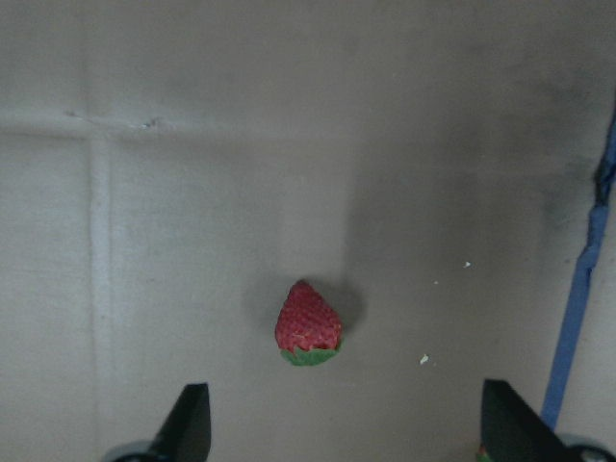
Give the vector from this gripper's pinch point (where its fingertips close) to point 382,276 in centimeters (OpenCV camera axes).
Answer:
(2.4, -3.5, 6.1)

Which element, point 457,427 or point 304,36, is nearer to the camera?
point 304,36

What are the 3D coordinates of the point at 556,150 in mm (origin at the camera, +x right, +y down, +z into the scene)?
(114, -37, 206)

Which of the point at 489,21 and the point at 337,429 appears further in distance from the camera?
the point at 337,429

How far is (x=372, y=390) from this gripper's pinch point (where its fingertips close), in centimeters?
8.3

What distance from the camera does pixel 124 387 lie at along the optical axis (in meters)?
0.236

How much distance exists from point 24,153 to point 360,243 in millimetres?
163

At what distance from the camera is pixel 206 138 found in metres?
0.205

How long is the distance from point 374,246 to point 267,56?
0.101m

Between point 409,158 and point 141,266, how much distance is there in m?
0.139

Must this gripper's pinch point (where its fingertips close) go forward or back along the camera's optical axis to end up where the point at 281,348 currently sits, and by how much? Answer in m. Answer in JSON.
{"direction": "forward", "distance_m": 0.045}

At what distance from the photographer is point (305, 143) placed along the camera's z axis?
0.675ft

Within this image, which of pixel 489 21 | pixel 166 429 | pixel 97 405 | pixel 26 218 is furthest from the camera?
pixel 97 405

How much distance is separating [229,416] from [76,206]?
13.3 centimetres

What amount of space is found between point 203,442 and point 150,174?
12.3 centimetres

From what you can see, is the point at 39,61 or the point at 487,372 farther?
the point at 487,372

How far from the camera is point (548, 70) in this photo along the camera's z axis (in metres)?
0.198

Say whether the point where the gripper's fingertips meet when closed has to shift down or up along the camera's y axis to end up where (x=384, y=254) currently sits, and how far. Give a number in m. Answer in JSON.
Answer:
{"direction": "up", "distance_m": 0.046}

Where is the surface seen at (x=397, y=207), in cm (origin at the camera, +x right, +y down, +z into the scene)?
(4.1, -1.1, 21.3)

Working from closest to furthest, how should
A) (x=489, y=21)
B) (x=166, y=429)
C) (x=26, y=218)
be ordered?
1. (x=166, y=429)
2. (x=489, y=21)
3. (x=26, y=218)

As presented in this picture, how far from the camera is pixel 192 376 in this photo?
9.23 inches

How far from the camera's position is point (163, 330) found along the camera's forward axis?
0.228 metres

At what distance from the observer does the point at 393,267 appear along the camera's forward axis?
0.220 m

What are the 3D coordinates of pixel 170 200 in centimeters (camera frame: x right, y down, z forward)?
(-6.6, -1.4, 21.2)

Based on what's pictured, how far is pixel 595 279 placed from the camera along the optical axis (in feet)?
0.724

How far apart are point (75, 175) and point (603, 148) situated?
24.5cm

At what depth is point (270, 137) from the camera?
0.672 ft
